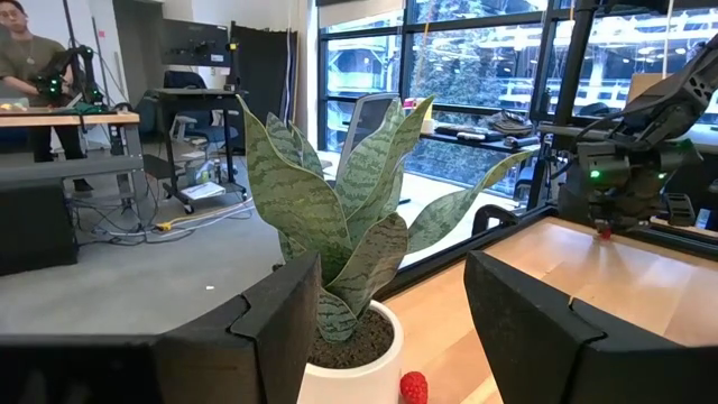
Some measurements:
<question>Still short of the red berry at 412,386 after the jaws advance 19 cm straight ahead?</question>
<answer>No</answer>
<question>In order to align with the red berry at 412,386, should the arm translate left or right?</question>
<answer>Right</answer>
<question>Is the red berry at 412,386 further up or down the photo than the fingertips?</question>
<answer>Down</answer>
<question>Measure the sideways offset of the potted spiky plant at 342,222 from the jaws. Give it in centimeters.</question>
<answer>Left 2.2 cm</answer>
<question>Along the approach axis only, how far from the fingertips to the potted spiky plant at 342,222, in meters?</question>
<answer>0.091 m</answer>
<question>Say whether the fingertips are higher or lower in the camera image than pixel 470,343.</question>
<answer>Higher</answer>
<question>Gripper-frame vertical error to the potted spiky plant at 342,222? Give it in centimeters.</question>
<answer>Down 2.3 cm</answer>
